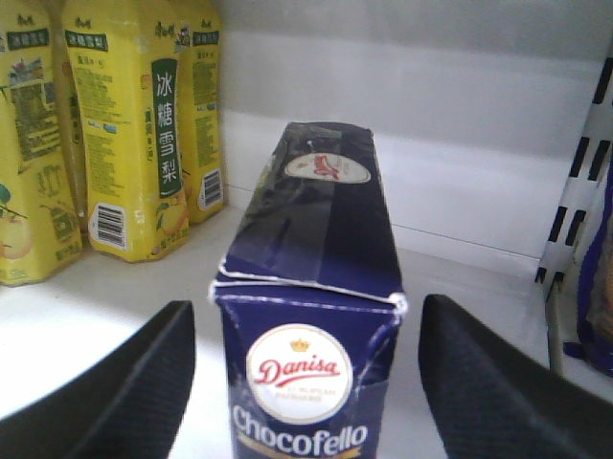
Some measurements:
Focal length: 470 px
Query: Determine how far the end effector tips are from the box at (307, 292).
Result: 1 inch
